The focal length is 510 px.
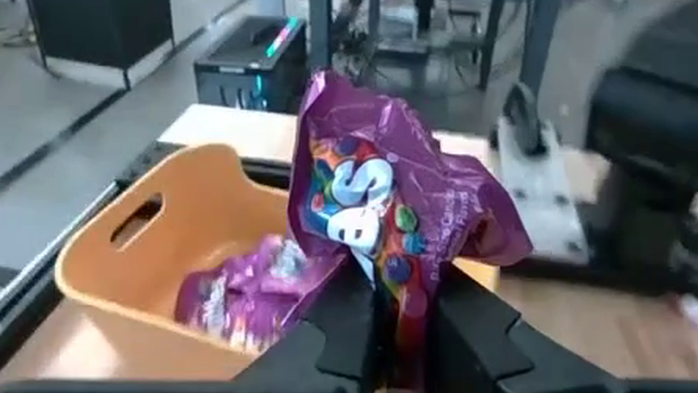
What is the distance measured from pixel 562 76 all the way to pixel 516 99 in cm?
260.9

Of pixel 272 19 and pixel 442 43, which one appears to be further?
pixel 442 43

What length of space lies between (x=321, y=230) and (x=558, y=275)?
29.3 centimetres

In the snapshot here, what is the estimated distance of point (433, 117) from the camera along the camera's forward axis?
2211 millimetres

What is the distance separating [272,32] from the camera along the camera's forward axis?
5.639 ft

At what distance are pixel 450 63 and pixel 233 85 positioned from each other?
1.438m

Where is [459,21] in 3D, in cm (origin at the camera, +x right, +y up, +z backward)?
(59.7, 94.5, -272.3)

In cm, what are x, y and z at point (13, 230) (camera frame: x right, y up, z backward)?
(-113.5, -11.4, -171.6)

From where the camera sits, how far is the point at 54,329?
31.3 centimetres

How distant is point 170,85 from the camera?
268.3 cm

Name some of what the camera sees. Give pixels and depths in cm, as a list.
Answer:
- yellow bin [145, 264]: 30.9 cm

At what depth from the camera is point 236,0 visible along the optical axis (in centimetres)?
383.6

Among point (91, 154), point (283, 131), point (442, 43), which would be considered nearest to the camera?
point (283, 131)

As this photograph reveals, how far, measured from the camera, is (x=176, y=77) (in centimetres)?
275.8

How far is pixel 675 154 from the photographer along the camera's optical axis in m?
0.274

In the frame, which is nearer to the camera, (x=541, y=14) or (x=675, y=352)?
(x=675, y=352)

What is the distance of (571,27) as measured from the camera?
11.362ft

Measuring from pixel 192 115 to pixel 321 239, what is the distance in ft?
1.511
